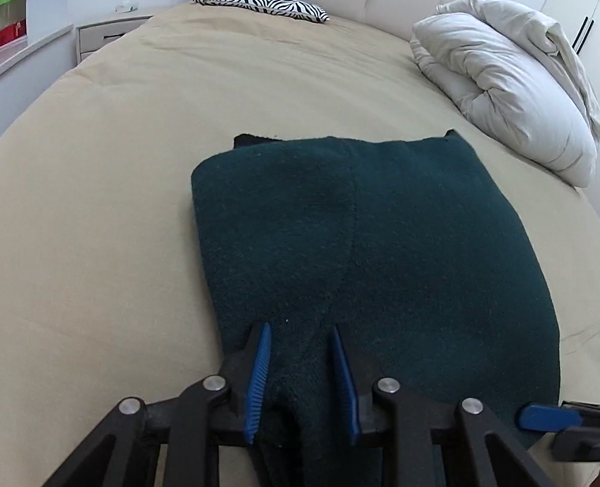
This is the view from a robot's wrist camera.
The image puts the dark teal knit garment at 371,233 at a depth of 0.140 m.
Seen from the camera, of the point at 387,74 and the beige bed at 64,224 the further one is the point at 387,74.
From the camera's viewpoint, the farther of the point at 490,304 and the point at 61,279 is the point at 490,304.
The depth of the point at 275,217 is 0.141 m.
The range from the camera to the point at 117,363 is 0.103 m.
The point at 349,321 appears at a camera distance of 0.118 m.
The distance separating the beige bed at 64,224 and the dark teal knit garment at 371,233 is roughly 0.185 m.
